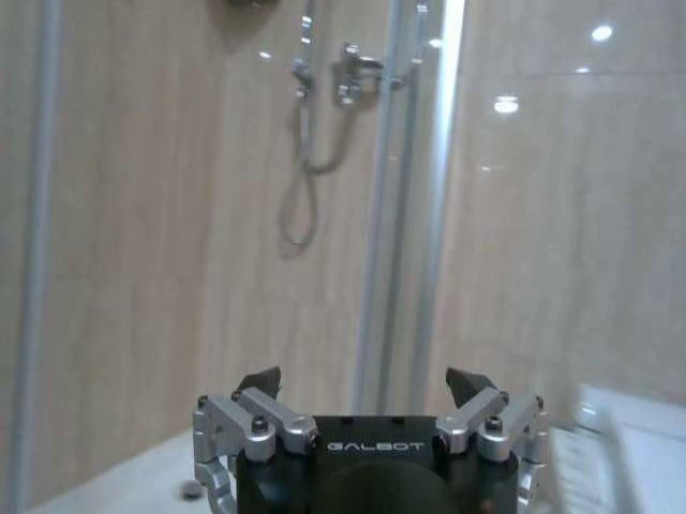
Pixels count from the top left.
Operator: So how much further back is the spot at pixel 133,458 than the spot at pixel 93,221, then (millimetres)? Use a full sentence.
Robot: The distance from the camera to the spot at pixel 133,458 exceeds that to the spot at pixel 93,221 by 152 millimetres.
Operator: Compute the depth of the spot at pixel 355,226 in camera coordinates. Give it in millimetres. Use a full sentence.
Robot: In camera coordinates, the spot at pixel 355,226 has a depth of 1185 millimetres.
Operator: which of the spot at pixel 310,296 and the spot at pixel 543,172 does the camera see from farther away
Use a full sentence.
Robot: Checking the spot at pixel 310,296 against the spot at pixel 543,172, the farther from the camera turns out to be the spot at pixel 310,296.
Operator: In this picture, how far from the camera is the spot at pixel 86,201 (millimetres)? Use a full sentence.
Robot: The spot at pixel 86,201 has a depth from the camera of 960 millimetres.
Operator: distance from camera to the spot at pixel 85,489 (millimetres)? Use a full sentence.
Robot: The spot at pixel 85,489 appears at a camera distance of 980 millimetres.
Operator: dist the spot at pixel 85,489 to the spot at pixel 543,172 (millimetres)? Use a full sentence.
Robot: The distance separating the spot at pixel 85,489 and the spot at pixel 543,172 is roughly 1480 millimetres.
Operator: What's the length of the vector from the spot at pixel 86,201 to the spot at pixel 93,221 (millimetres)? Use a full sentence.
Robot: The vector from the spot at pixel 86,201 to the spot at pixel 93,221 has a length of 44 millimetres.
